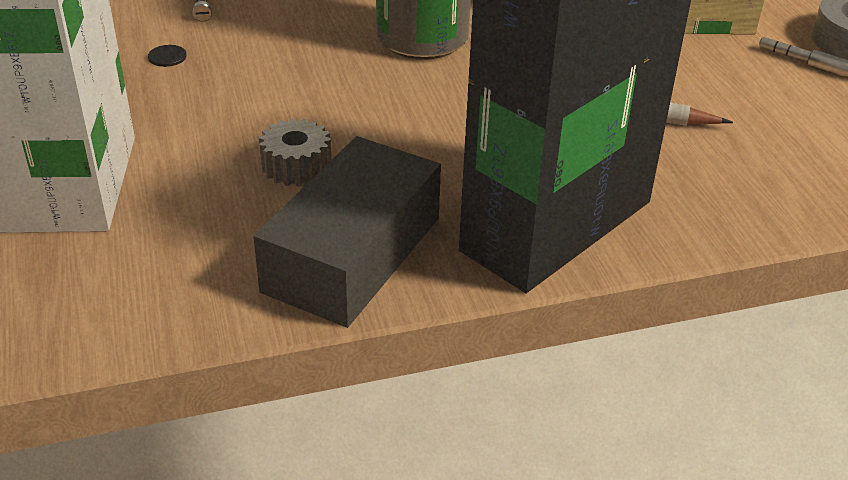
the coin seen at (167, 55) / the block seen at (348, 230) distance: 21.7 centimetres
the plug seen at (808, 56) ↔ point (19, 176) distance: 42.0 centimetres
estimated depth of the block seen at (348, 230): 42.6 centimetres
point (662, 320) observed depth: 47.0 centimetres
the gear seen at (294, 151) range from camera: 49.3 centimetres
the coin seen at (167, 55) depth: 58.4 centimetres
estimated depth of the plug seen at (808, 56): 59.0 centimetres
